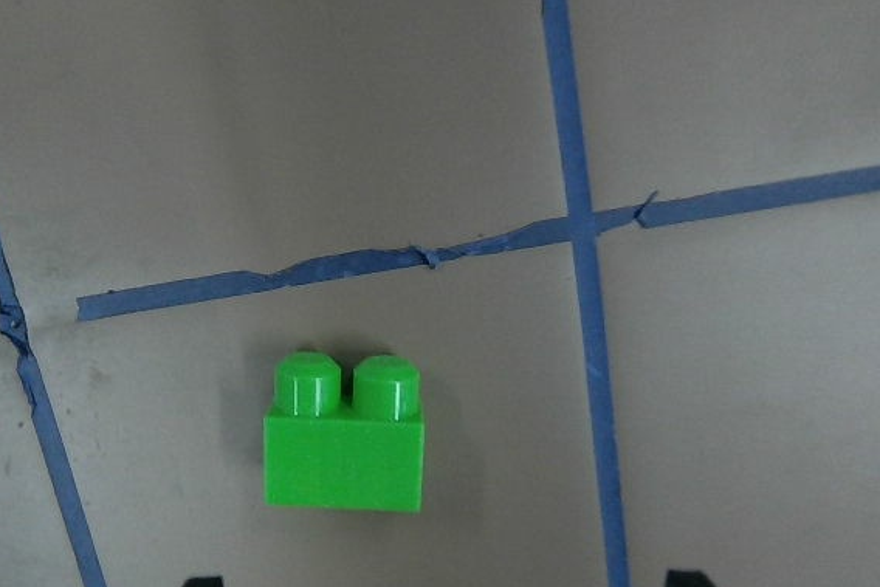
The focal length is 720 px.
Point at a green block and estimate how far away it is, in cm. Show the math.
Pixel: (338, 454)
Edge pixels: (265, 427), (423, 435)
Size in pixels = √((423 - 265)² + (435 - 427)²) = 158 px
True size ≈ 6.1 cm
Depth = focal length · true size / size in pixels = 720 · 6.1 / 158 = 27.8 cm
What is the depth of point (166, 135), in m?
0.281
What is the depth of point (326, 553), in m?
0.330
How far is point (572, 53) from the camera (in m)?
0.272
